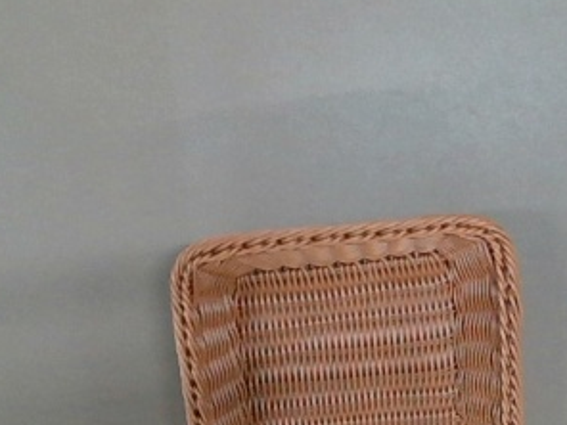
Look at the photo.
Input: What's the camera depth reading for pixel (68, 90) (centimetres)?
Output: 57.5
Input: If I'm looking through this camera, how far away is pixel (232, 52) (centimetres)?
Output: 56.4
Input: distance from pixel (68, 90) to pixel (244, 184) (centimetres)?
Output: 14.5
